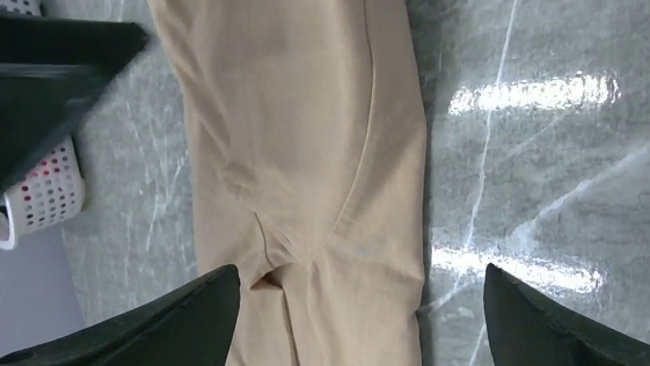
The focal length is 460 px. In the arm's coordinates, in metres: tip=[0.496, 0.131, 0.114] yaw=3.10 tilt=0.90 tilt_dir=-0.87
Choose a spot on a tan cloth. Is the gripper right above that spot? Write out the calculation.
Tan cloth: at (287, 43)
Where the gripper would land: (495, 219)
Gap right in the image ≈ -0.131 m
Gap up in the image ≈ 0.088 m
Image right, in the arm's axes = (cos(yaw), sin(yaw)) = (cos(3.10), sin(3.10)) = (-0.999, 0.042)
Image up, in the arm's axes = (-sin(yaw), cos(yaw)) = (-0.042, -0.999)
Move = gap right × image right + gap up × image up = -0.131 × (-0.999, 0.042) + 0.088 × (-0.042, -0.999) = (0.127, -0.093) m
Target = tip + move = (0.496, 0.131) + (0.127, -0.093) = (0.623, 0.038) m
Length of the move = √(0.127² + (-0.093)²) = 0.157 m
Lined up (within 0.02 m)? 0.157 ≥ 0.02, so no
